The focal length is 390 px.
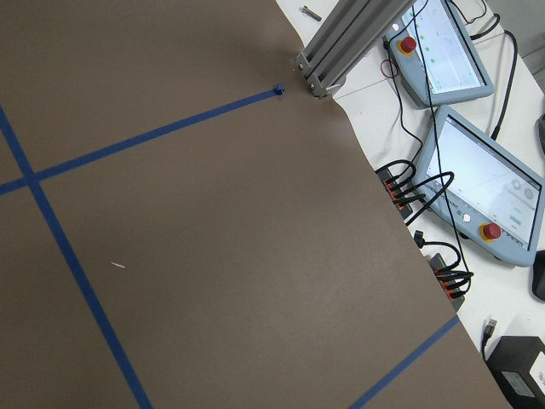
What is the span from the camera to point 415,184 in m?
0.687

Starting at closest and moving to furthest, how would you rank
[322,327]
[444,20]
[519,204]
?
[322,327] → [519,204] → [444,20]

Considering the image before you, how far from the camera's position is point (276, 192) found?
50.4 centimetres

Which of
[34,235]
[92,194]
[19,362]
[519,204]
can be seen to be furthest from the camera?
[519,204]

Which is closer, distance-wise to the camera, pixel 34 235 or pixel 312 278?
pixel 34 235

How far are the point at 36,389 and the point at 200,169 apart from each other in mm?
273

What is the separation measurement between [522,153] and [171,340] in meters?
0.842

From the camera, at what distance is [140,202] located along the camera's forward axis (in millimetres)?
438

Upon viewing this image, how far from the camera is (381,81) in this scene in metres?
0.772

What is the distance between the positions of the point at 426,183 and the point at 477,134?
0.232 m

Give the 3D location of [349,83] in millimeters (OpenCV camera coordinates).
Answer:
(143, -224, 740)

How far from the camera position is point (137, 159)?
1.479 ft

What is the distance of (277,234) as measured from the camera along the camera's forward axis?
19.22 inches

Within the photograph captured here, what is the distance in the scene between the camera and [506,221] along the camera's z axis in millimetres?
751

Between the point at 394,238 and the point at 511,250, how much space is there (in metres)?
0.330

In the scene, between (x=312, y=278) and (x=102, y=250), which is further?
(x=312, y=278)

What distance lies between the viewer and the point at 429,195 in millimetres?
691

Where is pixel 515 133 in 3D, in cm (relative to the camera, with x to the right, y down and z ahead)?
(54.4, -15.7, 88.2)

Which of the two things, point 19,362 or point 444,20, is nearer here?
point 19,362

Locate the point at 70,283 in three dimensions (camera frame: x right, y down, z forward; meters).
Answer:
(-0.202, 0.080, 0.391)

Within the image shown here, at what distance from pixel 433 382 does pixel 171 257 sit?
0.373 meters

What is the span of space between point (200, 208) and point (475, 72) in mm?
707

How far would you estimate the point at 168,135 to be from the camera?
0.473 metres
